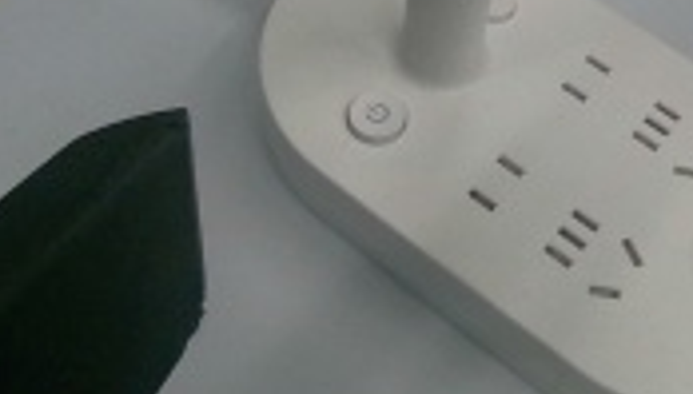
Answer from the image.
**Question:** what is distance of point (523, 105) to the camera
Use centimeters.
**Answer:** 23.4 centimetres.

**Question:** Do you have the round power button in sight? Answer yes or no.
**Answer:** Yes.

